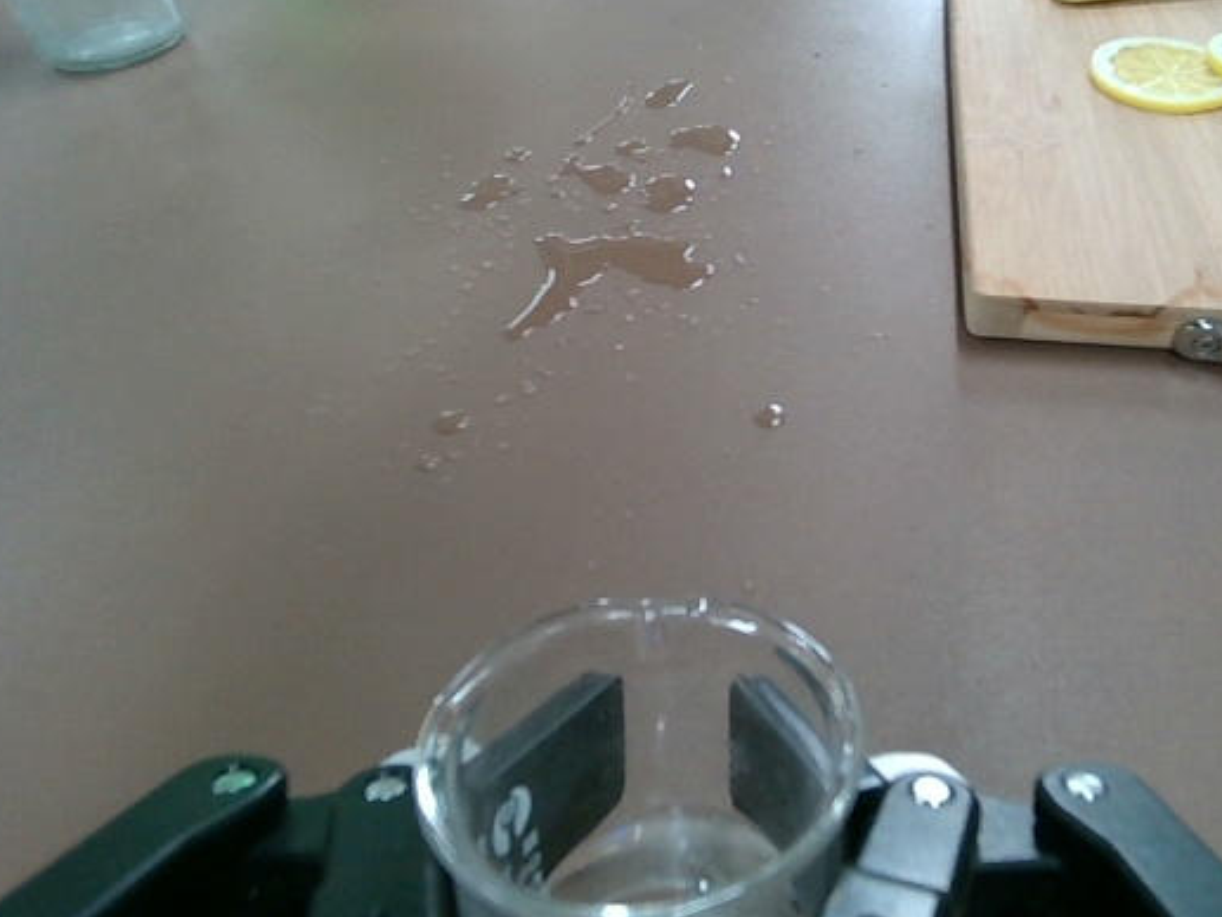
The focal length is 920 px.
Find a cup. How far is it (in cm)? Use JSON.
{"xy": [641, 762], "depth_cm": 14.5}
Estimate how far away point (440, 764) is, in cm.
10.9
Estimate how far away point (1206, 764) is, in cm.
18.4
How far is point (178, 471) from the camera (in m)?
0.260
